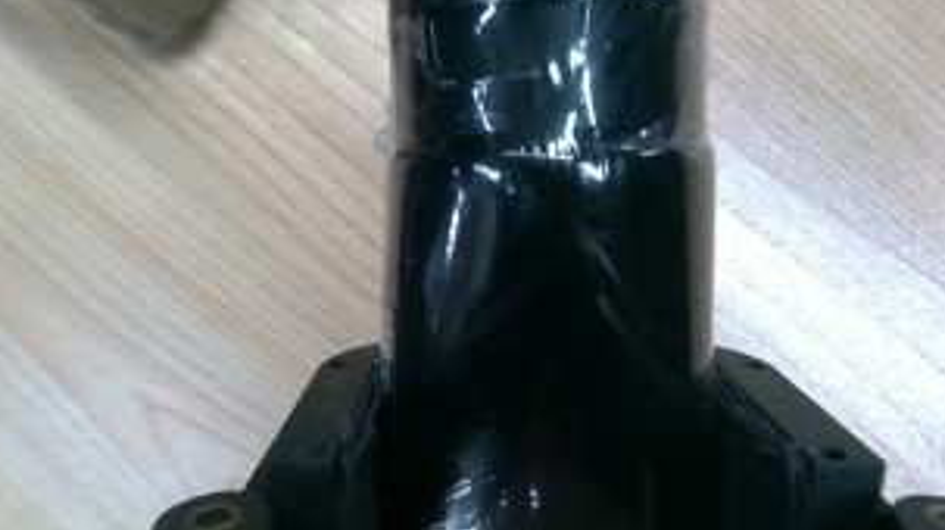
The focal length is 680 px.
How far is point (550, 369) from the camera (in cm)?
7.7
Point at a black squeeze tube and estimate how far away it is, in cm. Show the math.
Position in the image: (550, 347)
Endpoints: (384, 355), (708, 361)
Size in pixels = sqrt((708 - 384)^2 + (361 - 355)^2) = 324 px
Physical size ≈ 3.9 cm
Depth = focal length * physical size / size in pixels = 680 * 3.9 / 324 = 8.2 cm
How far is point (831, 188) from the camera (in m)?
0.143
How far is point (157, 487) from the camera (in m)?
0.167
